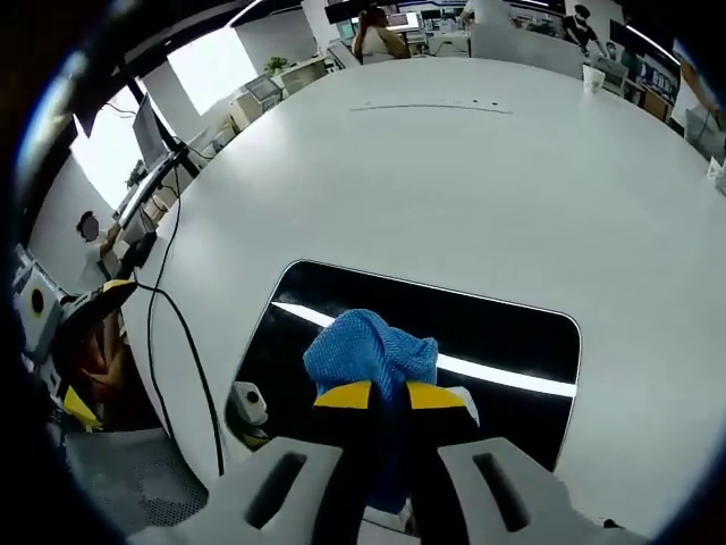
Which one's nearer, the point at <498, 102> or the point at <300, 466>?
the point at <300, 466>
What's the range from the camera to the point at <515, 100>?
287 millimeters
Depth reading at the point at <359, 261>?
184 millimeters
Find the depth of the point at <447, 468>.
47 millimeters
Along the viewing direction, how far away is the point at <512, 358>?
116 millimeters
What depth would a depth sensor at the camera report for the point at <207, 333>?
192 millimeters
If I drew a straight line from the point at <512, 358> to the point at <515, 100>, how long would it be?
441 millimeters
